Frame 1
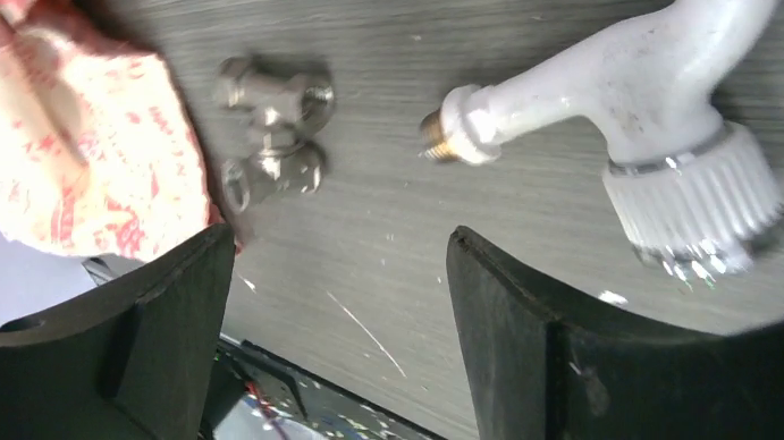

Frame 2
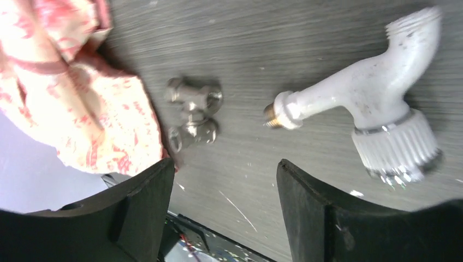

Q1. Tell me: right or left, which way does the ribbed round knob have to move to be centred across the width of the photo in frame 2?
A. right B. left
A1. B. left

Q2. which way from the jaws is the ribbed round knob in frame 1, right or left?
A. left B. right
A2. B. right

